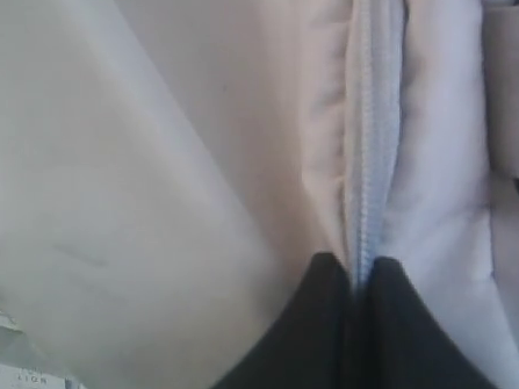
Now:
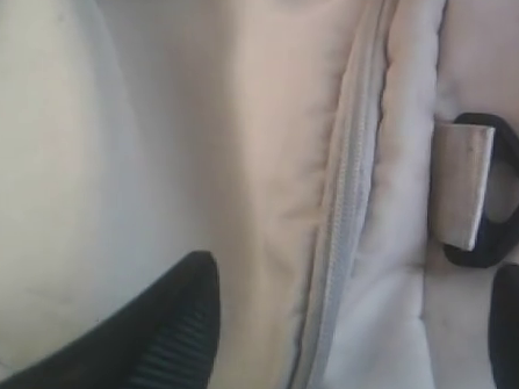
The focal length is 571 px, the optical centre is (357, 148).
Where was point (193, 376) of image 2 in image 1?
on the gripper
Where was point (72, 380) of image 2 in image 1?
on the gripper
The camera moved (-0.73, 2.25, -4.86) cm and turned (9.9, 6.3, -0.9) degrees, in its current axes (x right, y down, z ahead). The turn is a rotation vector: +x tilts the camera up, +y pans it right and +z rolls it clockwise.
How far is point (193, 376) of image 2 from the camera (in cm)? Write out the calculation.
Match in image 1: it moves with the camera, so can't triangulate
Estimated depth ≈ 10.4 cm
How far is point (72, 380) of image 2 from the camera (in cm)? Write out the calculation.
Match in image 1: it moves with the camera, so can't triangulate
Estimated depth ≈ 7.1 cm
